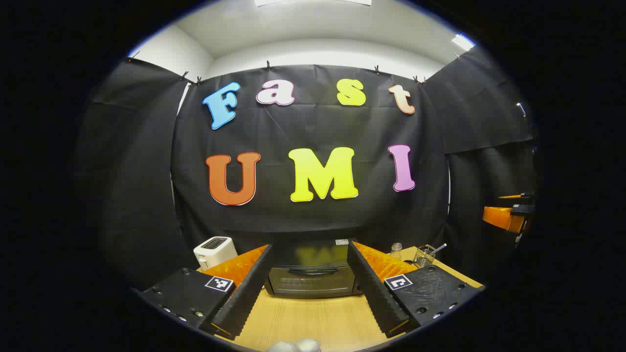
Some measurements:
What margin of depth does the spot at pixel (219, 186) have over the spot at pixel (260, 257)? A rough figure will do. 56 cm
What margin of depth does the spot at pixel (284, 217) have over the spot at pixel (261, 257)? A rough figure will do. 58 cm
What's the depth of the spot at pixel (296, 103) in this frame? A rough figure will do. 74 cm
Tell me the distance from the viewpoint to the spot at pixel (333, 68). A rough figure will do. 77 cm
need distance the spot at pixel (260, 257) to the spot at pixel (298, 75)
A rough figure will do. 102 cm
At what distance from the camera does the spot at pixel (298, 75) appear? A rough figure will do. 75 cm
